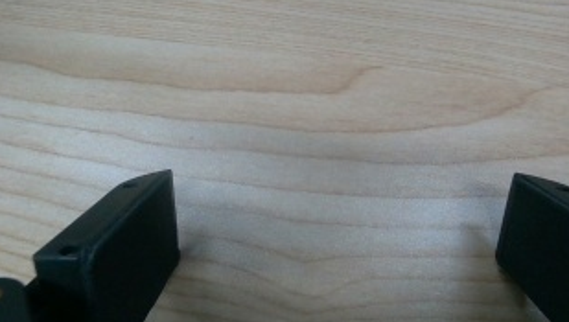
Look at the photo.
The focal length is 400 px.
**Question:** How far does pixel (113, 144) lie from the point of view of this shot in inches?
**Answer:** about 6.2 in

**Question:** Determine whether pixel (129, 251) or pixel (452, 78) is closer to the camera.
**Answer:** pixel (129, 251)

**Question:** camera to pixel (271, 234) distance pls
Measure in inches.
**Answer:** about 5.5 in

**Question:** Can you tell if pixel (325, 295) is closer to the camera than pixel (177, 26)?
**Answer:** yes

**Question:** Depth of pixel (168, 102) from the viewer in inches?
**Answer:** about 6.5 in

